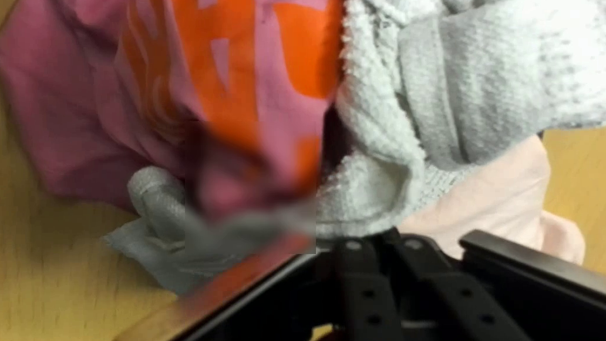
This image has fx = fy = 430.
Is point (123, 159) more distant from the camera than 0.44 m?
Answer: No.
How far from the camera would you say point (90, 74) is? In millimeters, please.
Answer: Maybe 237 mm.
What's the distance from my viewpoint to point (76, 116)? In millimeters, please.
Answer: 250 mm or so.
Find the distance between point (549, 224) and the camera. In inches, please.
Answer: Approximately 12.4 in.
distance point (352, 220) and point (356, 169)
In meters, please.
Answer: I'd say 0.016 m.
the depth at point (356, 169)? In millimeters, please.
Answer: Close to 133 mm.
